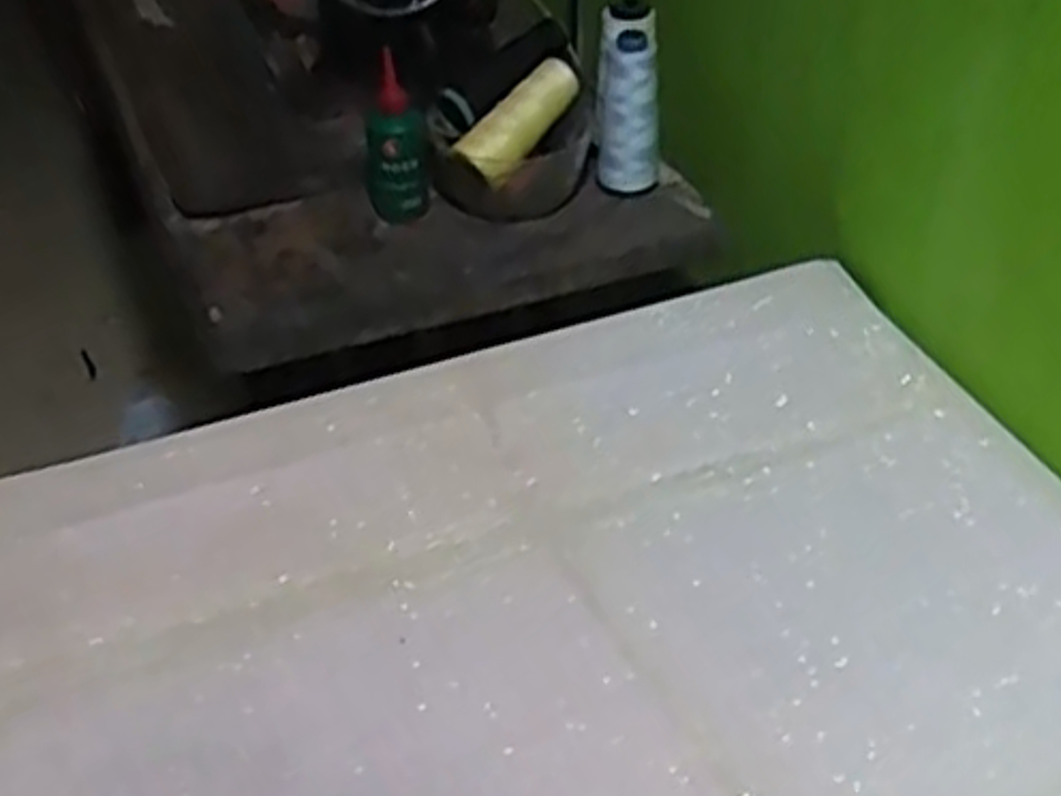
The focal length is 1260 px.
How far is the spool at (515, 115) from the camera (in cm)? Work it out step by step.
Opposite edges: (472, 169), (573, 68)
Actual size ≈ 10.5 cm
Size in the image = √((573 - 472)² + (169 - 68)²) = 143 px
Depth = focal length × actual size / size in the image = 1260 × 10.5 / 143 = 92.5 cm
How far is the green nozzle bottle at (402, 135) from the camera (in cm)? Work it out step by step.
Opposite edges: (388, 46), (400, 224)
Actual size ≈ 12.8 cm
Size in the image = √((400 - 388)² + (224 - 46)²) = 178 px
Depth = focal length × actual size / size in the image = 1260 × 12.8 / 178 = 90.6 cm
